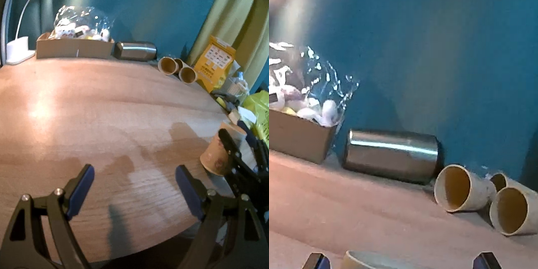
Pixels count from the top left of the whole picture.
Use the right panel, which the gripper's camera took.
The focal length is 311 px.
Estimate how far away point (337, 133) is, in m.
0.590
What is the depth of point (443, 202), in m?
0.484
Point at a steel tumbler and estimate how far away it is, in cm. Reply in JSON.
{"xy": [393, 153], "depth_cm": 51.2}
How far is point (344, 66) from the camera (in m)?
0.564
